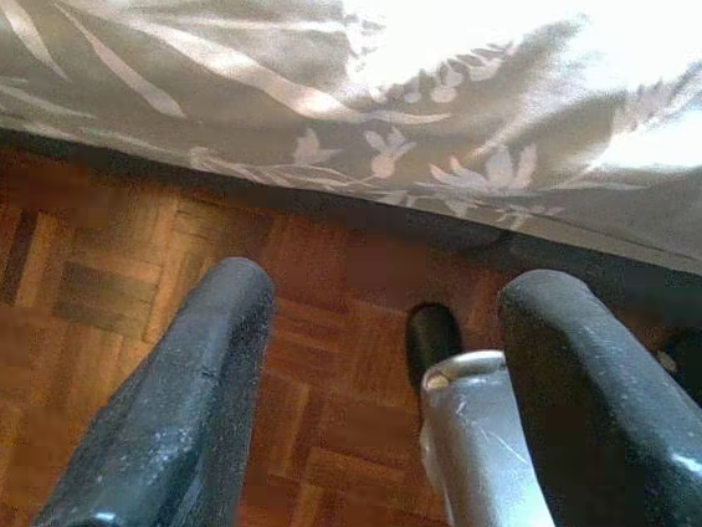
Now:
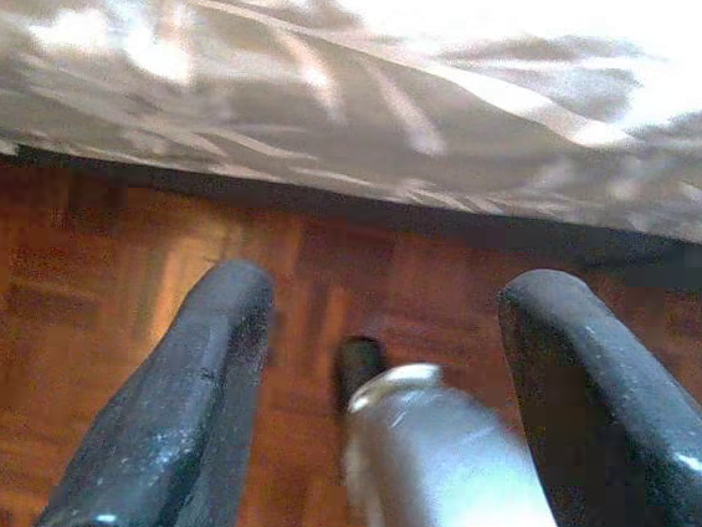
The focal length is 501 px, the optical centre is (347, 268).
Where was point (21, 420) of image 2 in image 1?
out of view
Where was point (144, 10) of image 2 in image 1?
out of view
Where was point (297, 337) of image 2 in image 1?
hidden
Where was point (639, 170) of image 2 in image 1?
[383, 147]
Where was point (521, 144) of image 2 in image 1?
[254, 111]
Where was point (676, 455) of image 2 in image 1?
on the gripper
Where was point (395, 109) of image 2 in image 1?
[114, 66]
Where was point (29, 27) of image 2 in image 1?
out of view
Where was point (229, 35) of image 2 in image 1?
out of view
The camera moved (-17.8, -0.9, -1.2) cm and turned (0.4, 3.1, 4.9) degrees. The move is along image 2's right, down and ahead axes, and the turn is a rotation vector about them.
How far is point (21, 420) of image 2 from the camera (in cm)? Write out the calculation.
In image 1: out of view, so can't triangulate
Depth by eye ≈ 65.1 cm
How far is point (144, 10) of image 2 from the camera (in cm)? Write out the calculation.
In image 1: out of view, so can't triangulate
Depth by eye ≈ 25.1 cm
